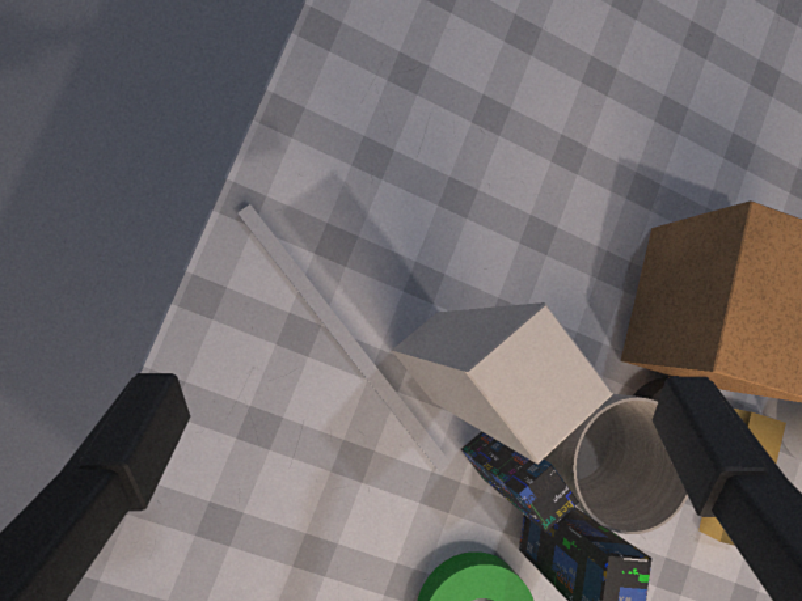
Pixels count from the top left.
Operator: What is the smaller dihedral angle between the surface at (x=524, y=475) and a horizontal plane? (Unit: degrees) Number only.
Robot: 89
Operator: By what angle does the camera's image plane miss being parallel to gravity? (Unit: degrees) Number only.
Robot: 79
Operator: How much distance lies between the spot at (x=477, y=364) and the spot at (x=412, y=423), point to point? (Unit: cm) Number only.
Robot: 15.4
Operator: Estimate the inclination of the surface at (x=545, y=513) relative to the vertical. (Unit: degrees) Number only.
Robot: 90
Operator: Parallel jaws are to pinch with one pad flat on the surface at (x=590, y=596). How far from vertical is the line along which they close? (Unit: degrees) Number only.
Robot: 90
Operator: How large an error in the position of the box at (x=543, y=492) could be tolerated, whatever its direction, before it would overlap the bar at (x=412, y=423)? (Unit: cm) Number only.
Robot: 1.0
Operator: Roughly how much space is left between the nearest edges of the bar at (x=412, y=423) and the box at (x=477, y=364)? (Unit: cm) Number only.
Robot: 1.4
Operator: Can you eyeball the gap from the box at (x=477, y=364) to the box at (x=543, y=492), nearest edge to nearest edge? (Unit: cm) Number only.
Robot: 3.5
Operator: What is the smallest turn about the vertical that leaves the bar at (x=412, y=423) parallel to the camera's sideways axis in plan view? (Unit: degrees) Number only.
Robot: 52
